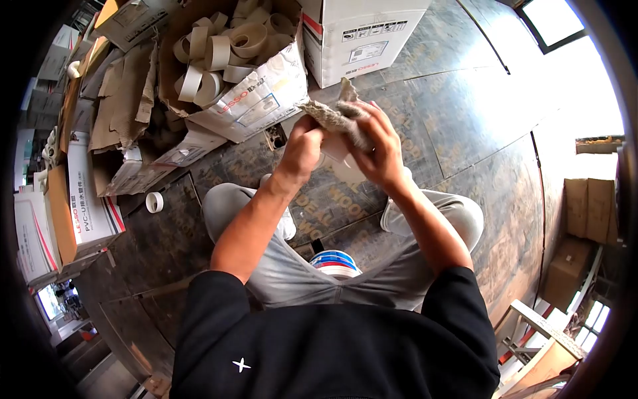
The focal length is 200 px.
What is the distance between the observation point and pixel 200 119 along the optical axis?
0.463 m

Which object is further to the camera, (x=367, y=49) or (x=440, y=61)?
(x=440, y=61)

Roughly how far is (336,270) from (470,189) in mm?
767

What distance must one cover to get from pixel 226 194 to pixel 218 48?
37.0 cm

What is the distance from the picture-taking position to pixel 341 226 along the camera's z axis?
0.833 metres

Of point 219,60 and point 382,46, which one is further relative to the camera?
point 382,46

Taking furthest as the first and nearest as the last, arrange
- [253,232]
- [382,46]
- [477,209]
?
[382,46] > [477,209] > [253,232]

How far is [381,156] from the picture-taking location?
297mm

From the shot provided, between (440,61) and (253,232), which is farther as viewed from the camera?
(440,61)

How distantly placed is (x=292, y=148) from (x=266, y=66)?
30.5cm

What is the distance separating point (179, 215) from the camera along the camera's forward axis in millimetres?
832

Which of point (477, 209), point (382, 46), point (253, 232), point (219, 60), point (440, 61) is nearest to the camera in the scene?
point (253, 232)

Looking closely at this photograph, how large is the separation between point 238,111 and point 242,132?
0.589 ft

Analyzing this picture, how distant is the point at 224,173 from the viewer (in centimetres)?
81.9

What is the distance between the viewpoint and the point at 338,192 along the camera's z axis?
831 mm

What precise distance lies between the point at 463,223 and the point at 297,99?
2.169ft

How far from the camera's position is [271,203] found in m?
0.305

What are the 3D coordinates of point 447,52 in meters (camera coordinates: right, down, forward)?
(0.696, -0.782, 0.739)

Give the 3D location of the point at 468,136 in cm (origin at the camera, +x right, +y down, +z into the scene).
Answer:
(73.7, -29.1, 77.7)

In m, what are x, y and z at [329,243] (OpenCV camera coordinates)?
(0.041, 0.202, 0.844)

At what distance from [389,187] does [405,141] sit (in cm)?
58.2

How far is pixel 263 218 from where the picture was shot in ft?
1.012

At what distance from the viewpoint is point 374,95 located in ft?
2.557
